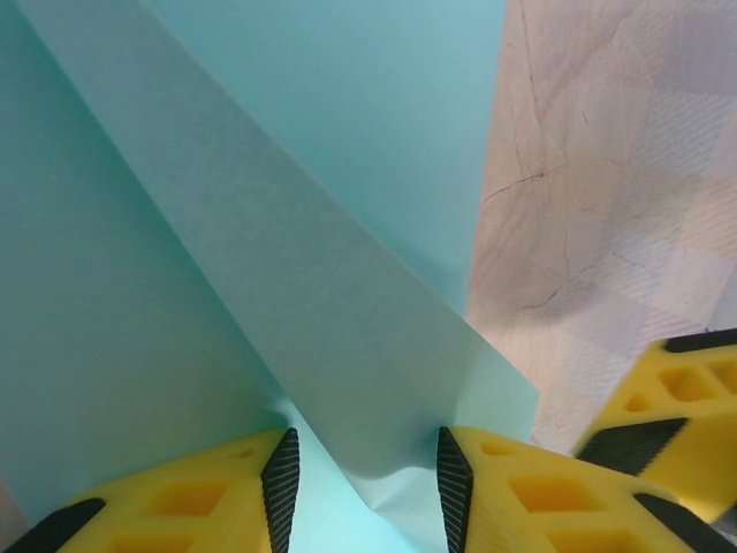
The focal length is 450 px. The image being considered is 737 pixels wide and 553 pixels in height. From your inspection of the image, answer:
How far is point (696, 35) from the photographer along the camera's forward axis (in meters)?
0.163

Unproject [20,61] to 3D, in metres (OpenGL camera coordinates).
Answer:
(-0.034, 0.022, -0.045)

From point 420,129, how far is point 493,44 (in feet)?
0.083

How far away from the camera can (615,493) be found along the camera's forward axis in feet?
0.205

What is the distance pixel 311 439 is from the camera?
0.321ft

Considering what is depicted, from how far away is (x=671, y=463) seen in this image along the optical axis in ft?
0.374

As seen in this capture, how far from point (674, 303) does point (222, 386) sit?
1.152 feet

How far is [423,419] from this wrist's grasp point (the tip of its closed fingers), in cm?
1.6

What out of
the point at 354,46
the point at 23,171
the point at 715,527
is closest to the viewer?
the point at 23,171

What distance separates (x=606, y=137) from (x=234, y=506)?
0.148 meters

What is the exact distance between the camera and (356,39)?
69 mm

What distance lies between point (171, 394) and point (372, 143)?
0.174 feet

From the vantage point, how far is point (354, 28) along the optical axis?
0.069m

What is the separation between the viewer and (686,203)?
0.243 metres

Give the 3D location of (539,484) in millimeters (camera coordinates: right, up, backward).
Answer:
(28, -32, -70)

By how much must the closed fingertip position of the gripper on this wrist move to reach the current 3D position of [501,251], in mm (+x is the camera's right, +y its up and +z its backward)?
(38, 42, -32)

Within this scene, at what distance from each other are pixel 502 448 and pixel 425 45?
0.072 meters

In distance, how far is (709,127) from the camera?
220mm

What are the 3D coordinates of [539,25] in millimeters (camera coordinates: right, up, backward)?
(39, 56, -99)

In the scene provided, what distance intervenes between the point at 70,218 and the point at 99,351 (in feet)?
0.062

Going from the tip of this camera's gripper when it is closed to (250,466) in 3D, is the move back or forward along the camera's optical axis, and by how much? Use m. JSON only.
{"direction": "back", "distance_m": 0.021}

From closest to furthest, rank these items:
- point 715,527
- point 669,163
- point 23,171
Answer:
point 23,171
point 715,527
point 669,163

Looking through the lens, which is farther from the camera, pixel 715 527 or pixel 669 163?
pixel 669 163

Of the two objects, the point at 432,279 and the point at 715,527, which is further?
the point at 715,527

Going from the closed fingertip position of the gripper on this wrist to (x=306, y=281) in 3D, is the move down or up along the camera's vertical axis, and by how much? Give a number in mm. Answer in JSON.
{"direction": "up", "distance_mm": 35}

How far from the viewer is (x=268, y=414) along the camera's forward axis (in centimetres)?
8.6

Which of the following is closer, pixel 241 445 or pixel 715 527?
pixel 241 445
